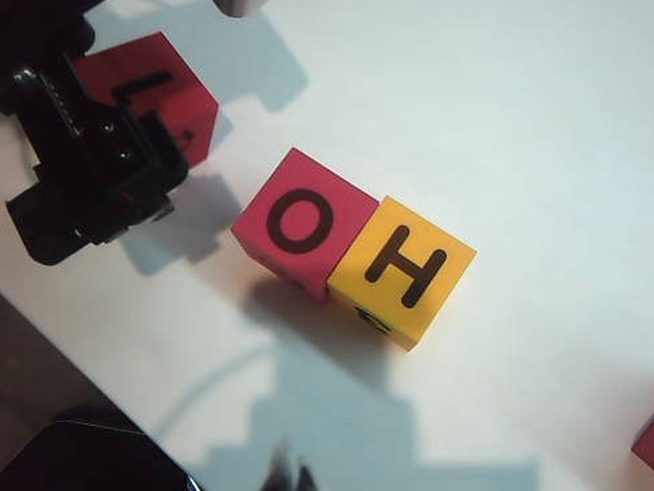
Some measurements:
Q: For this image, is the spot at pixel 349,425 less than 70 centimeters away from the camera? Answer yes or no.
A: yes
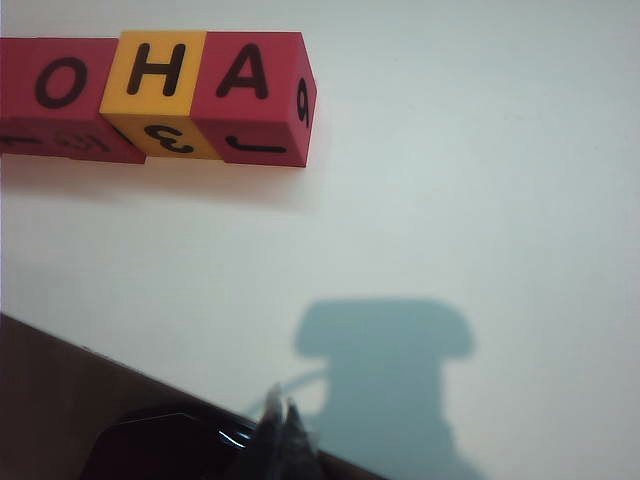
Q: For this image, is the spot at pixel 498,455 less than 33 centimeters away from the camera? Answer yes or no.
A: yes
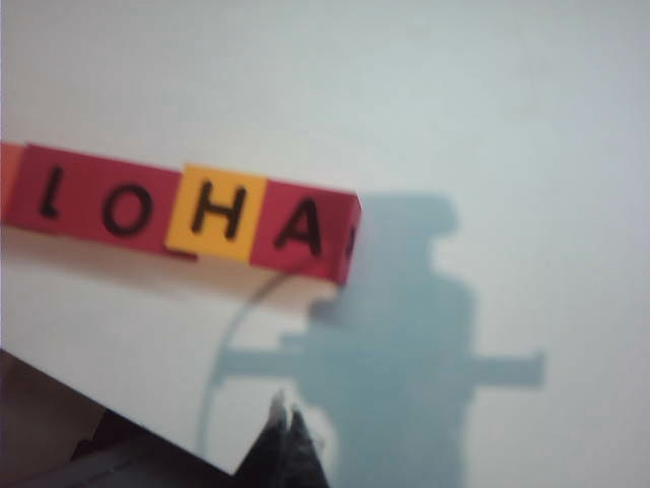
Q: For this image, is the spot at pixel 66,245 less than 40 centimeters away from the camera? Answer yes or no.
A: yes
